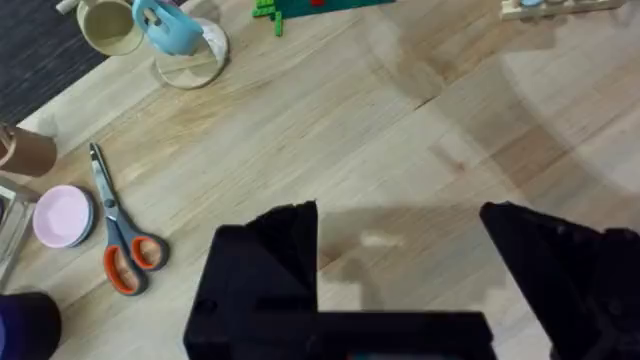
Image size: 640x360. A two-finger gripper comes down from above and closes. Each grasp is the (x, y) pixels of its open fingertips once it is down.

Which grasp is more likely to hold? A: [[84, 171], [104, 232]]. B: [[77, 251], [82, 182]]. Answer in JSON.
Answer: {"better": "B", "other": "slips"}

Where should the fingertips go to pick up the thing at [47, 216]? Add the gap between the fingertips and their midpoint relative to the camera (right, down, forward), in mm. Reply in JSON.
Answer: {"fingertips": [[63, 251], [78, 183]], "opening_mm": 90, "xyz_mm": [-320, 43, 474]}

